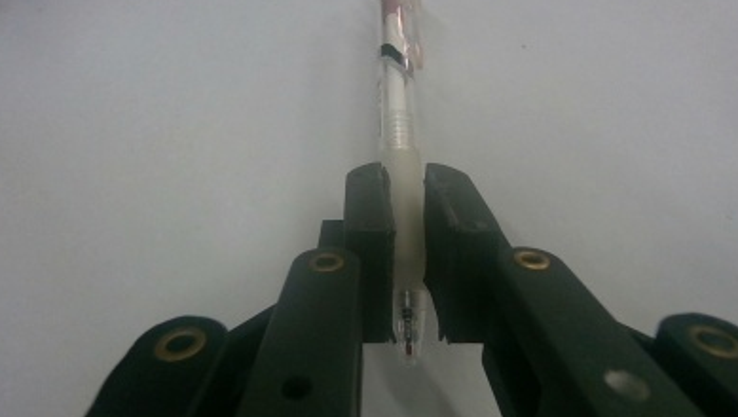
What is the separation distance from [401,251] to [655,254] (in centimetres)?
8.1

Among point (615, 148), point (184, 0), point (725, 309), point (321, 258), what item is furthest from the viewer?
point (184, 0)

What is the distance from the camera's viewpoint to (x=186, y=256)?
0.381 ft

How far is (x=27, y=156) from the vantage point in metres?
0.13

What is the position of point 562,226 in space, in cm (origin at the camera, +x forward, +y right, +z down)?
(12.4, 5.9, 0.5)

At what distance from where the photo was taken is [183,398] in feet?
0.17

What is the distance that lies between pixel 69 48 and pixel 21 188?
0.06 meters

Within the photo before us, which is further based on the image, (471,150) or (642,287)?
(471,150)

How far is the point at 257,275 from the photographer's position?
114 millimetres

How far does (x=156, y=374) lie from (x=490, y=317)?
0.06m

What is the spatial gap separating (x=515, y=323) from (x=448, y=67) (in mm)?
116

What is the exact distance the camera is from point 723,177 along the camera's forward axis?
134 millimetres

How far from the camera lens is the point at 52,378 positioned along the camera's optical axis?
0.329 feet

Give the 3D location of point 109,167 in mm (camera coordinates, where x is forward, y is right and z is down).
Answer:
(130, -82, -13)

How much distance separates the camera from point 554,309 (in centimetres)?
6.1

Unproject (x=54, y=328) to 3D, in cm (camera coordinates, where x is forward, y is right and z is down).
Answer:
(10.6, -8.0, 3.1)

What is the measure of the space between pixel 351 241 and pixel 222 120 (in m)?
0.09

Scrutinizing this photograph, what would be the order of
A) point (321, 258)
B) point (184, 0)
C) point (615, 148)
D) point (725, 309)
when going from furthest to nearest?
point (184, 0) → point (615, 148) → point (725, 309) → point (321, 258)

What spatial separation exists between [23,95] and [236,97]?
73mm

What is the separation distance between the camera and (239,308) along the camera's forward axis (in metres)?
0.11

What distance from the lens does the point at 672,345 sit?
5.9 centimetres

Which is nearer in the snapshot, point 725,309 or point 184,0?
point 725,309

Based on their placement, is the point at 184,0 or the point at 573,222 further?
the point at 184,0
